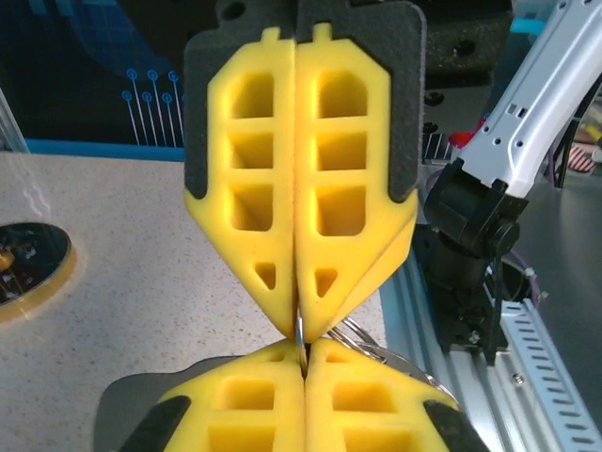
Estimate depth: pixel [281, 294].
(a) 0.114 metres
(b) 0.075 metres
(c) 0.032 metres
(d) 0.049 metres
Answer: (b)
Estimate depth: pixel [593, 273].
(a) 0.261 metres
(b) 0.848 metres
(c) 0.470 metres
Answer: (c)
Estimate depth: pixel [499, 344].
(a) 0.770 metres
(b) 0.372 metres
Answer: (b)
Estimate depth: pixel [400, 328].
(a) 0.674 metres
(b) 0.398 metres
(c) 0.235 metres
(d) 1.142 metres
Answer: (b)
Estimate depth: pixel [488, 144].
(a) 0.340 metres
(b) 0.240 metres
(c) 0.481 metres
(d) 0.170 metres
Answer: (a)
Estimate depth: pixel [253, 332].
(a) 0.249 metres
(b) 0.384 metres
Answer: (b)
